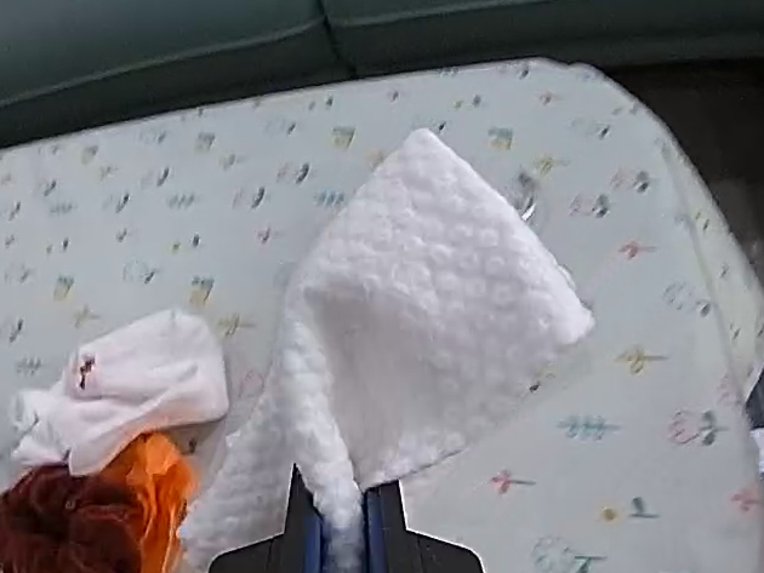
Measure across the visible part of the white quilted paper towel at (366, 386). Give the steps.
True size ≈ 3.2 cm
Edges: (280, 320), (451, 453)
Apparent size = √((451 - 280)² + (453 - 320)²) = 217 px
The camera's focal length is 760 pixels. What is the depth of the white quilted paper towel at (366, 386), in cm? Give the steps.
Distance = focal length × true size / apparent size = 760 × 3.2 / 217 = 11.2 cm
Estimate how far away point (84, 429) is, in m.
0.317
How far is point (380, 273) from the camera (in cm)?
10.8
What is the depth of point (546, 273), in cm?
10.4
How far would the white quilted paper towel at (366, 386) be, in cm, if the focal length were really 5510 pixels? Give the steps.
Distance = focal length × true size / apparent size = 5510 × 3.2 / 217 = 81.3 cm
